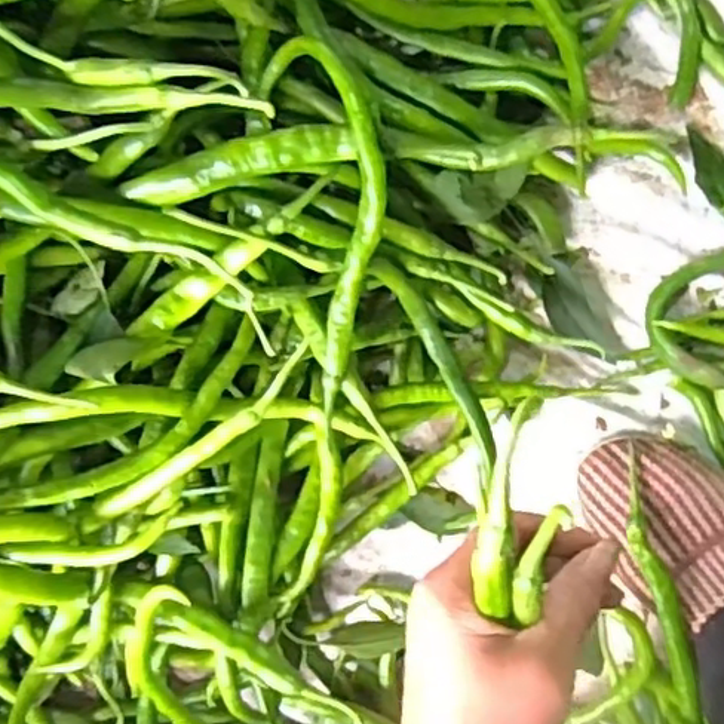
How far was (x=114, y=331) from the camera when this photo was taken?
50.2cm

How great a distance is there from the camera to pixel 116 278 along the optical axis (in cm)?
51.2

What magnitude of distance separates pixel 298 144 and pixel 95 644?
0.320m

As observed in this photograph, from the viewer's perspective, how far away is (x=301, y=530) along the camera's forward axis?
1.824ft

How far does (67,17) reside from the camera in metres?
0.470

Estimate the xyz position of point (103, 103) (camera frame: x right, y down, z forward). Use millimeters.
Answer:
(-127, -127, 450)

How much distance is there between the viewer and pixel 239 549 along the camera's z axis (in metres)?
0.556

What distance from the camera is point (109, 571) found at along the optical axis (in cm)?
53.6

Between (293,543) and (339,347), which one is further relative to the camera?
(293,543)

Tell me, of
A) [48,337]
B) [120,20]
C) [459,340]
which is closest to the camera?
[120,20]

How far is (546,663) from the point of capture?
12.85 inches

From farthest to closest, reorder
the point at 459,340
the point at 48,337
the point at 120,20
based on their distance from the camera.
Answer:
the point at 459,340, the point at 48,337, the point at 120,20

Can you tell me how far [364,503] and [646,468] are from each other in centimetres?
17.8

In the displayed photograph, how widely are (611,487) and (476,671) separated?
259 millimetres

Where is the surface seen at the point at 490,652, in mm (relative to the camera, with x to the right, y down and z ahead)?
(47, 105, 328)

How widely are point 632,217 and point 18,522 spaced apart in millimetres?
415

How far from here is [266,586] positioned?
0.555 meters

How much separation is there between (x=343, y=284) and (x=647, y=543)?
240 mm

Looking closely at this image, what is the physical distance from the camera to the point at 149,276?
1.708ft

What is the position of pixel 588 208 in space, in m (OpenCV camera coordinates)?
(0.149, -0.101, 0.590)

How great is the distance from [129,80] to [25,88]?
0.048m

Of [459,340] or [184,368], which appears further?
[459,340]
